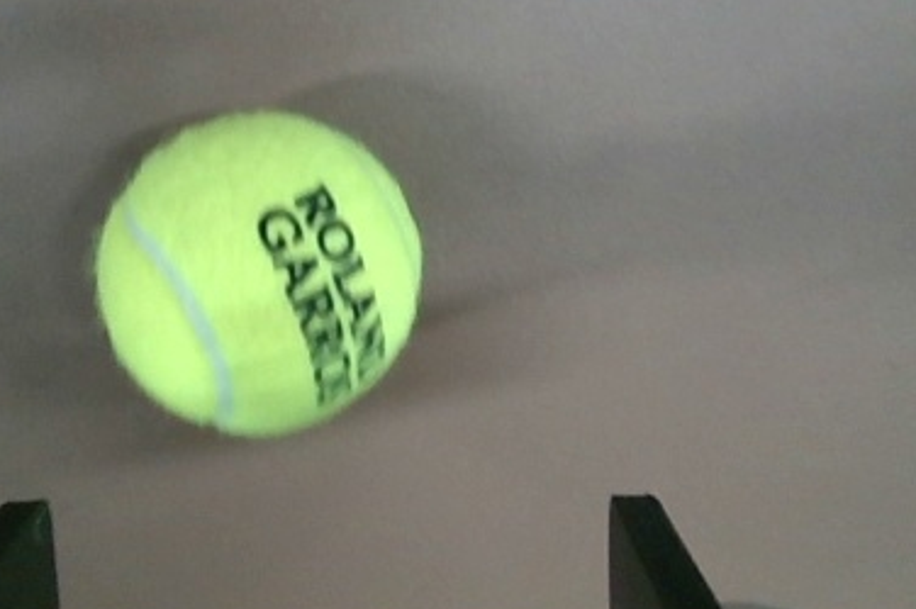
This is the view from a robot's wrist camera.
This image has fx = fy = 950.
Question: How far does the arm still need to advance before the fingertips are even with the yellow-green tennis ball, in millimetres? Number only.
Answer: 20

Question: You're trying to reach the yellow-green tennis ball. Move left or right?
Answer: left

